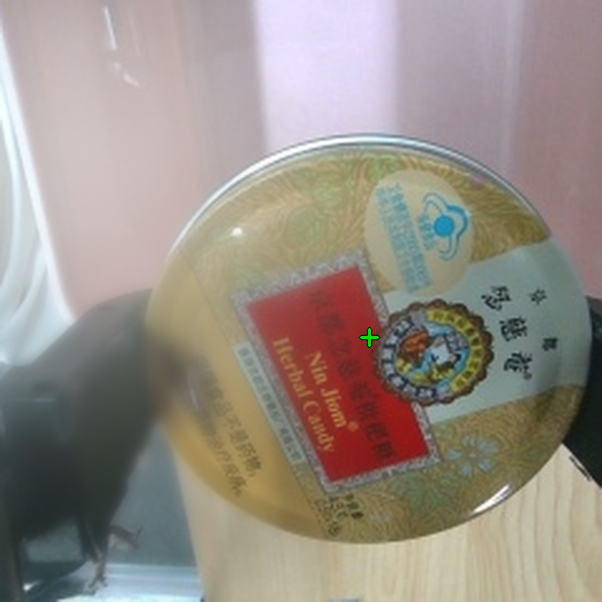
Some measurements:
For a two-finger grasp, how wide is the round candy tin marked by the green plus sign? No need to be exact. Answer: 7 centimeters
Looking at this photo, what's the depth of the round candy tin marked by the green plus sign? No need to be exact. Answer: 8 centimeters
